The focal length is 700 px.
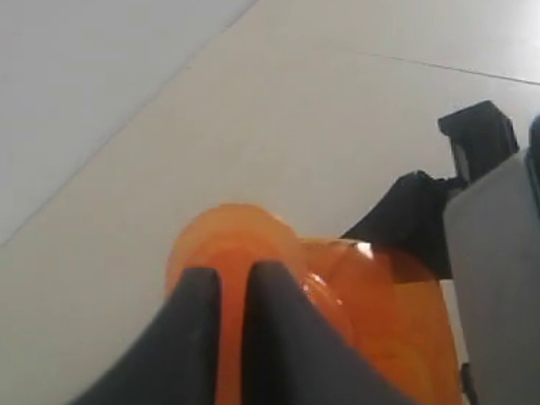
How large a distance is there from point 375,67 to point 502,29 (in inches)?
5.27

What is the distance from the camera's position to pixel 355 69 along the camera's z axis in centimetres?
64.2

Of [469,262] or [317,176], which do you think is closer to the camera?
[469,262]

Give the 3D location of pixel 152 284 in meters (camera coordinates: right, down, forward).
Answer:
(-0.079, 0.055, 0.475)

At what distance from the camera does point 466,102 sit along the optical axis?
59.5cm

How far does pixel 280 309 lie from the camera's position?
100 mm

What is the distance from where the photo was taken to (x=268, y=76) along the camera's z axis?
643mm

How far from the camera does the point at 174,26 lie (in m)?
0.63

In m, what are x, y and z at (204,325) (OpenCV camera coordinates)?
(-0.009, 0.016, 0.095)

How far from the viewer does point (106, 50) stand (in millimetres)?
556

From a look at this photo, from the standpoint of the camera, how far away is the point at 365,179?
536mm

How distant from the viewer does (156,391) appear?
0.252ft

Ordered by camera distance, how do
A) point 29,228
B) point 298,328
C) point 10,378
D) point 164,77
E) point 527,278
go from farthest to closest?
point 164,77
point 29,228
point 10,378
point 527,278
point 298,328

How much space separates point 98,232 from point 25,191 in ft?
0.21

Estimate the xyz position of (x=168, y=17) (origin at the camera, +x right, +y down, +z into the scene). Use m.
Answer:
(-0.091, -0.165, 0.619)

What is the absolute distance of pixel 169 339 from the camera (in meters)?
0.09

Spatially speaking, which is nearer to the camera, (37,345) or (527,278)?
(527,278)

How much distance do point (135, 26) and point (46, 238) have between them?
19.3cm

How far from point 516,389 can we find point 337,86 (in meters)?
0.48

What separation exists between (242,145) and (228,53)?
14.4 cm

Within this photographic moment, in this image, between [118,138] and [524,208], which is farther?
[118,138]

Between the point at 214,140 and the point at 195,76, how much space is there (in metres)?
0.10

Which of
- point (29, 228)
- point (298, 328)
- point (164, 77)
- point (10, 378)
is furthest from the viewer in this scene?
point (164, 77)
